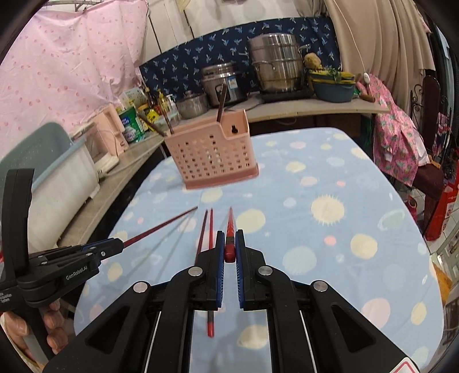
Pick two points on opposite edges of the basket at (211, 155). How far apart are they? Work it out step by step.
Actual span ~ 16.3 cm
Opposite edges: (203, 118), (220, 184)
Span in pixels = sqrt((220 - 203)**2 + (184 - 118)**2) = 68 px
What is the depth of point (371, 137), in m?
0.700
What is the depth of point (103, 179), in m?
0.540
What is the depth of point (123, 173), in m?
0.511
